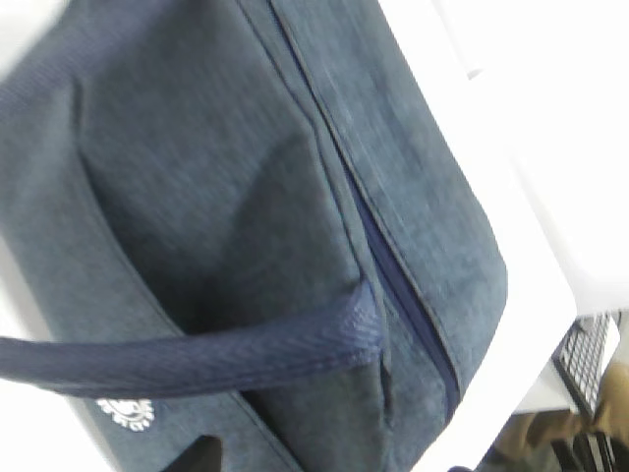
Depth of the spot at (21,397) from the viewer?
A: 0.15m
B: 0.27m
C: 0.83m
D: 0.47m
B

